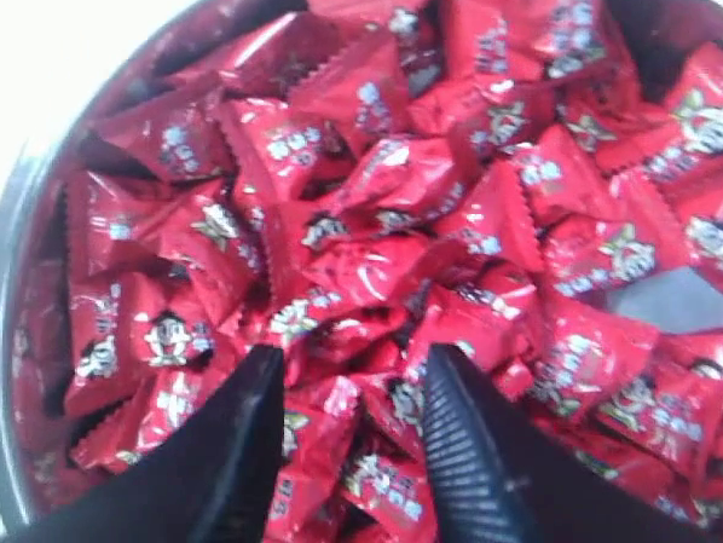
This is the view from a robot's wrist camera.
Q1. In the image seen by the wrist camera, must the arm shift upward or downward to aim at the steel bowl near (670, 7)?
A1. up

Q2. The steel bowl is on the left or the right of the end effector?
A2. right

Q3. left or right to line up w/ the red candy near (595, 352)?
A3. right

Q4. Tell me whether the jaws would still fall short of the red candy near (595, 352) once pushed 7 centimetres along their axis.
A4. no

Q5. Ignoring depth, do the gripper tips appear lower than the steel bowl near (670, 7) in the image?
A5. yes

